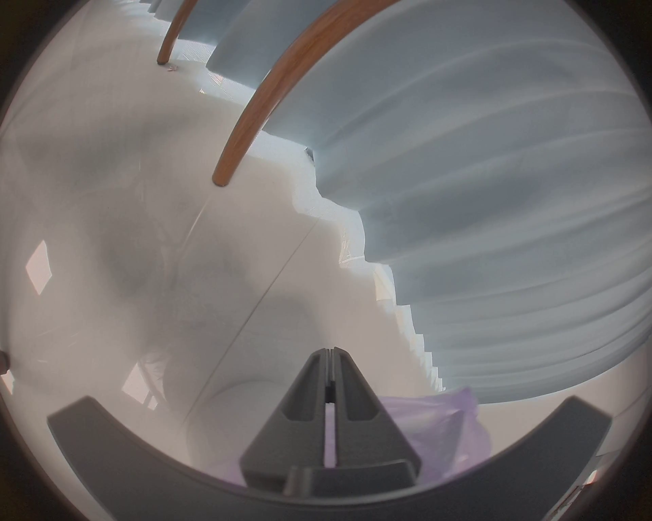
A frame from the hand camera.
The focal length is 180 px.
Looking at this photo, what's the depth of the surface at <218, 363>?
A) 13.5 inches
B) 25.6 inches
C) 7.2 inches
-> C) 7.2 inches
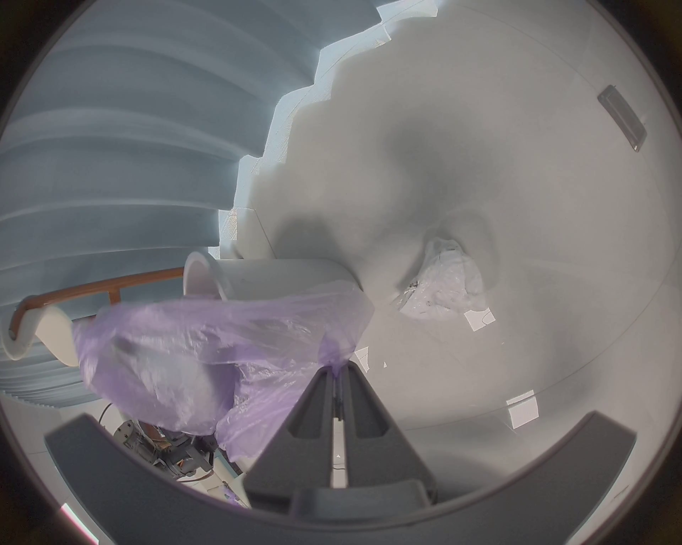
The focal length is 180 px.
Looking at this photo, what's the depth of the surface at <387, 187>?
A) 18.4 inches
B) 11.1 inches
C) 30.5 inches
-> B) 11.1 inches
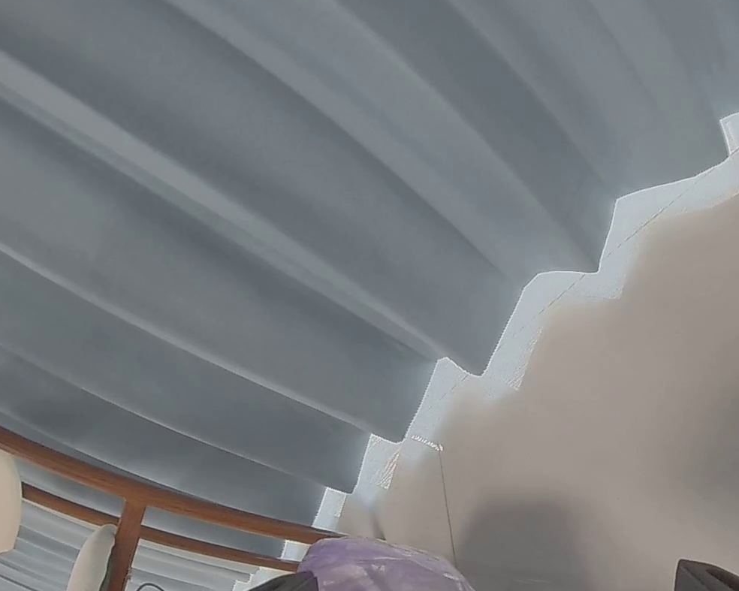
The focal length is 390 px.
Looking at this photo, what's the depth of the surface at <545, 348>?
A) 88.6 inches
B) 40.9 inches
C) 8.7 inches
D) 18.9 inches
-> D) 18.9 inches
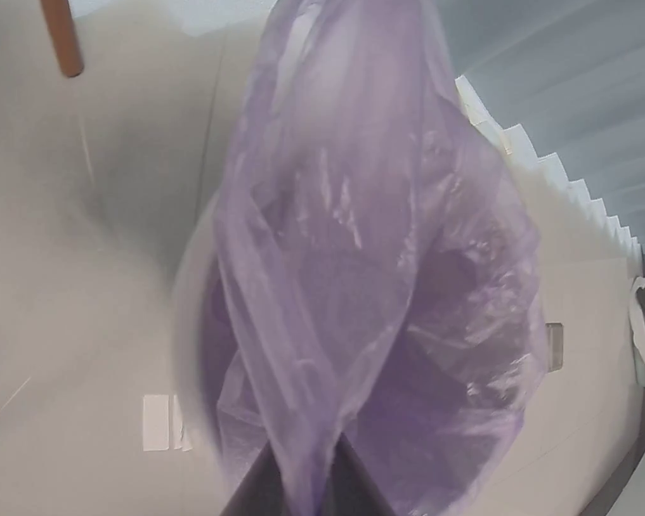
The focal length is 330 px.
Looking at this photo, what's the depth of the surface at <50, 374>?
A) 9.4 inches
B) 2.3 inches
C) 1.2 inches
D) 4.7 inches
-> A) 9.4 inches
